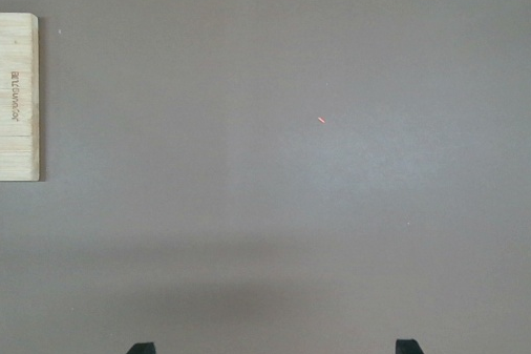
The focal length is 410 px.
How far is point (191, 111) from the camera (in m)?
0.586
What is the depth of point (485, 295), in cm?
58.7
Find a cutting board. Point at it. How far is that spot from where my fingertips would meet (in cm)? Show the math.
Where the fingertips would meet: pixel (276, 348), depth ≈ 16.4 cm
Cutting board: pixel (1, 40), depth ≈ 57.2 cm
Forward = object depth − fingertip depth = 57.2 − 16.4 = 40.8 cm
Right of the fingertips ≈ -41.9 cm
Down from the fingertips ≈ -28.7 cm
Straight-line distance = √(forward² + right² + down²) = √(40.8² + (-41.9)² + (-28.7)²) = 65.1 cm
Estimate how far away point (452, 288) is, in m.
0.587
